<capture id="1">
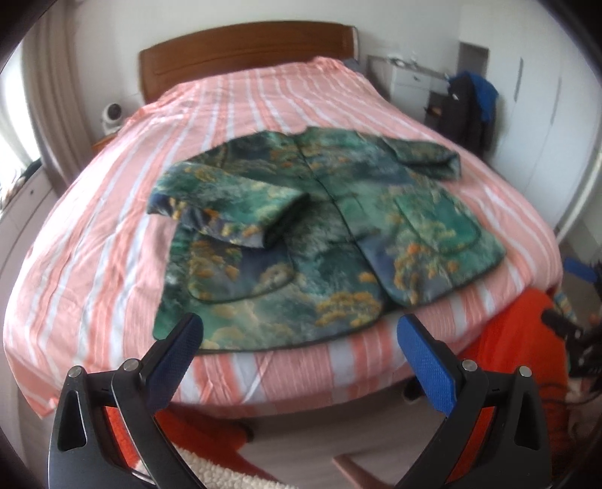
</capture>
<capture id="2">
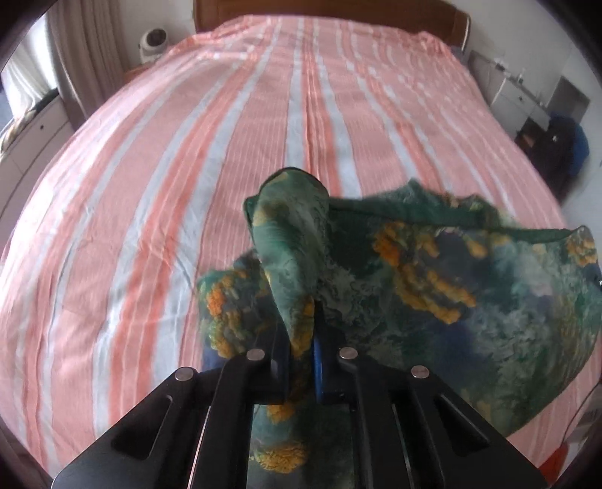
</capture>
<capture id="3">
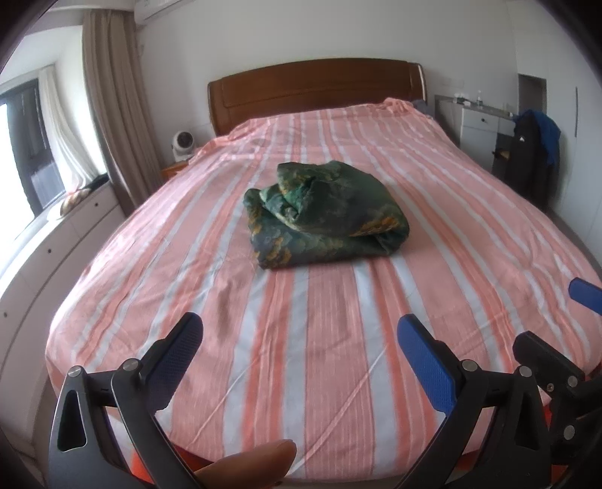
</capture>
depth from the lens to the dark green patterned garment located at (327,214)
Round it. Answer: About 0.38 metres.
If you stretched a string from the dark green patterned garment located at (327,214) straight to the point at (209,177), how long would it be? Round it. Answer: About 0.73 metres.
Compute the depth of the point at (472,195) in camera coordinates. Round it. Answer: About 0.58 metres.
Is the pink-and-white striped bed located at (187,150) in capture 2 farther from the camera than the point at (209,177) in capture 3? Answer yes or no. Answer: No.
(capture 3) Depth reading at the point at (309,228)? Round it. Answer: About 0.40 metres.
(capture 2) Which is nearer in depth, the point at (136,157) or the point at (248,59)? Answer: The point at (136,157).
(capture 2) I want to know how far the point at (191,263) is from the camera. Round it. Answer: About 0.22 metres.
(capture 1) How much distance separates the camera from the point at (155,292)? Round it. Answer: About 0.29 metres.
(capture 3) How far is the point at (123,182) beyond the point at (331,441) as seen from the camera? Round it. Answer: About 1.40 metres.
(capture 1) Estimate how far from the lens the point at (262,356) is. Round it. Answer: About 0.25 metres.
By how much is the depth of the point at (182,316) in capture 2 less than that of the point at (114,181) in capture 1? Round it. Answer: 0.33 metres.
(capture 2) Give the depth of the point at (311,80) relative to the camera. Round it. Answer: About 0.51 metres.
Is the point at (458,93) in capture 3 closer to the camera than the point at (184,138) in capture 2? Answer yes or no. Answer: No.
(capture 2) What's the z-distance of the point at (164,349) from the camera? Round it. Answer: About 0.17 metres.
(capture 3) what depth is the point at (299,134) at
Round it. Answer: About 1.39 metres.
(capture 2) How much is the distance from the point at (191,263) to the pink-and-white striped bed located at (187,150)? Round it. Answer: About 0.19 metres.
